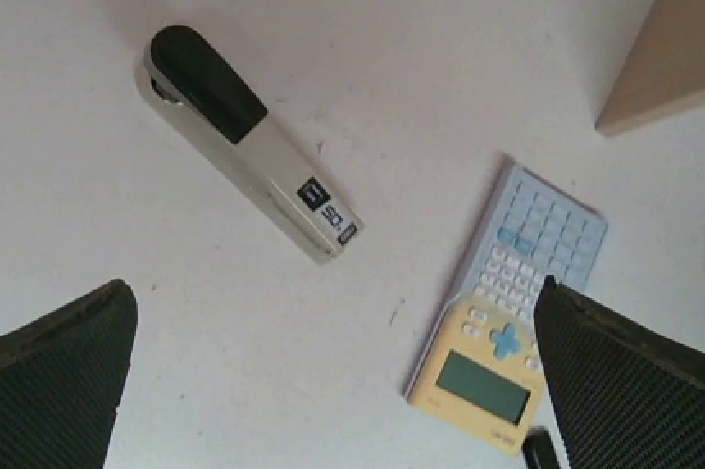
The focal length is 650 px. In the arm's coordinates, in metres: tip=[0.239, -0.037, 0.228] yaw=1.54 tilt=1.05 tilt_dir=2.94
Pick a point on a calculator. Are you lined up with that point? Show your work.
Calculator: at (477, 377)
Going straight down, the gripper lands at: (221, 304)
Error right in the image ≈ 0.148 m
Error up in the image ≈ -0.041 m
Image right, in the arm's axes = (cos(yaw), sin(yaw)) = (cos(1.54), sin(1.54)) = (0.031, 1.000)
Image up, in the arm's axes = (-sin(yaw), cos(yaw)) = (-1.000, 0.031)
Move = error right × image right + error up × image up = 0.148 × (0.031, 1.000) + (-0.041) × (-1.000, 0.031) = (0.046, 0.147) m
New position = tip + move = (0.239, -0.037) + (0.046, 0.147) = (0.285, 0.110) m
Distance to move = √(0.046² + 0.147²) = 0.154 m
Lined up (within 0.02 m)? 0.154 ≥ 0.02, so no
